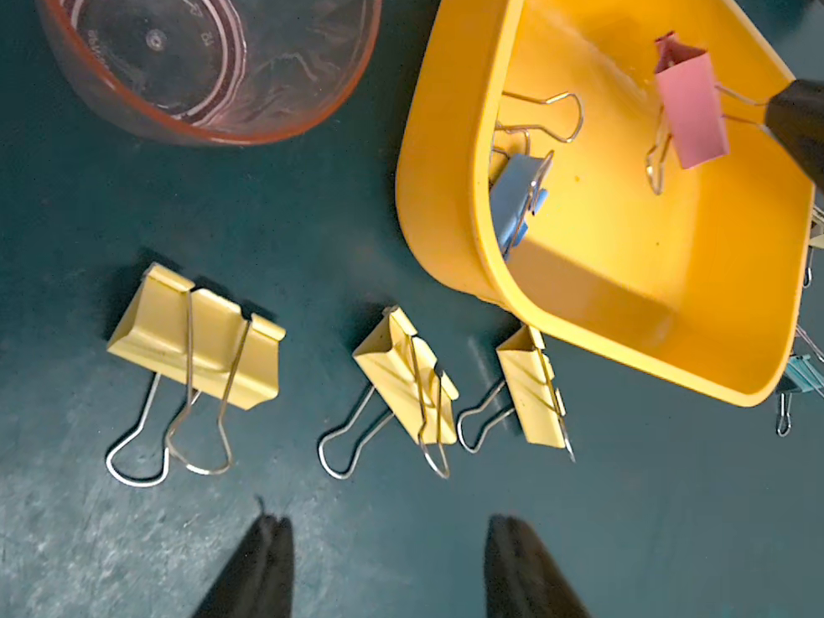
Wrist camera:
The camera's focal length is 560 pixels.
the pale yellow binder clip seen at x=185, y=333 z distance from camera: 17.3 cm.
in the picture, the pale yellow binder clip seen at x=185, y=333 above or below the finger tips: Above.
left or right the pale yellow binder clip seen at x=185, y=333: Left.
